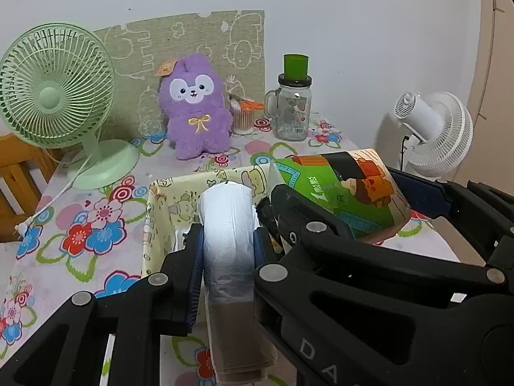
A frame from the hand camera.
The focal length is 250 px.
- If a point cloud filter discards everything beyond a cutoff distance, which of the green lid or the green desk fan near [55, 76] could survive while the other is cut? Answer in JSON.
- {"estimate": "the green desk fan"}
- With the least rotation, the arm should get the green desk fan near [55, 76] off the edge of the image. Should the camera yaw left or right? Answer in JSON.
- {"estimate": "right"}
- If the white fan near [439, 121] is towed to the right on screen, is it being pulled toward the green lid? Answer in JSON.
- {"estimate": "no"}
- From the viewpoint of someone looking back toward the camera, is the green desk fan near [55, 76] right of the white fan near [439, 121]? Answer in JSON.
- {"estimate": "yes"}
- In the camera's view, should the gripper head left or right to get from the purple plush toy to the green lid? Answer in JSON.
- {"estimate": "right"}
